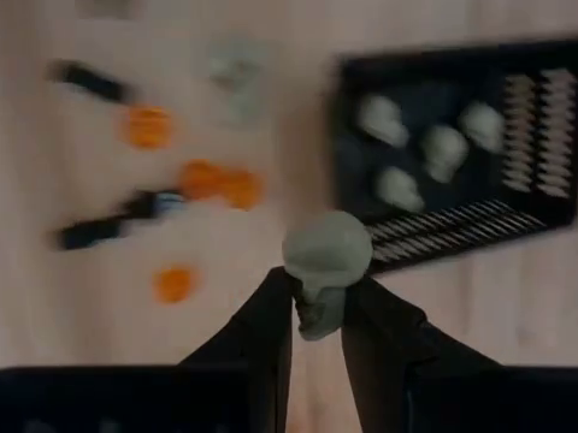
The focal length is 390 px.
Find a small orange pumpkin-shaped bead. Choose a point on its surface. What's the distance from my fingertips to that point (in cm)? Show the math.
Where the fingertips would meet: pixel (325, 288), depth ≈ 11.0 cm
Small orange pumpkin-shaped bead: pixel (148, 122), depth ≈ 20.9 cm
Ahead = object depth - fingertip depth = 20.9 - 11.0 = 9.9 cm
Right of the fingertips ≈ -8.6 cm
Down from the fingertips ≈ -7.2 cm
Straight-line distance = sqrt(ahead^2 + right^2 + down^2) = sqrt(9.9^2 + (-8.6)^2 + (-7.2)^2) = 15.0 cm
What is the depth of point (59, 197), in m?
0.207
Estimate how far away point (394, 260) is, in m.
0.214
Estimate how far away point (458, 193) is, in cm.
26.9
